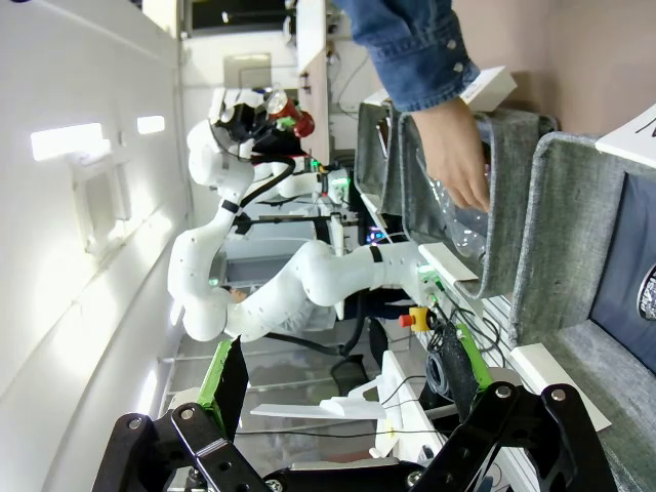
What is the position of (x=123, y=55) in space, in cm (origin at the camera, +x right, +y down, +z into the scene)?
(-210.6, -202.8, 304.0)

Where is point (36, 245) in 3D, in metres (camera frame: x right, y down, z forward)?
(-1.780, -0.048, 1.775)

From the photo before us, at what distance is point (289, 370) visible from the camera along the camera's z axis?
13.785 ft

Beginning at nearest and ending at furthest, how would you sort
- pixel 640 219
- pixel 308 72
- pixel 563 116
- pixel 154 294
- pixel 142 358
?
pixel 640 219, pixel 563 116, pixel 308 72, pixel 142 358, pixel 154 294

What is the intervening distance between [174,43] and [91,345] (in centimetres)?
466.1

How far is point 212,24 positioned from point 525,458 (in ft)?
21.336

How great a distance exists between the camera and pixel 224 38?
205.33 inches

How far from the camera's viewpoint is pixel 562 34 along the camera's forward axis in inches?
12.14

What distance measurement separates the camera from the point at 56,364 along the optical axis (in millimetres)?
1831

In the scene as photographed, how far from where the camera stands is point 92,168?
8.272 ft

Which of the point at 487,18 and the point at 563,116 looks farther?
the point at 487,18

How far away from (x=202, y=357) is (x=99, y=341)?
75.69 inches

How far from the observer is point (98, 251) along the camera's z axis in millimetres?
2569

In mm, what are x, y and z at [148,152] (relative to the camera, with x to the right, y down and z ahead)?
(-2057, -1153, 3806)

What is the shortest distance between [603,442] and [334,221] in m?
2.146

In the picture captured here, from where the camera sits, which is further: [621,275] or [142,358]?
[142,358]

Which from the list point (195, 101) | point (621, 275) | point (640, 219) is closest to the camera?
point (640, 219)

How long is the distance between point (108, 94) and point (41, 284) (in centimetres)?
193.1

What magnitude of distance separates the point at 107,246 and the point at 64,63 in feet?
5.051

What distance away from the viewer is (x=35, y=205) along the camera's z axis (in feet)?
5.844

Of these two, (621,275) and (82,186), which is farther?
(82,186)

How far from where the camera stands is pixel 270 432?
3.072 metres

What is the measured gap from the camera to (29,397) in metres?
1.504
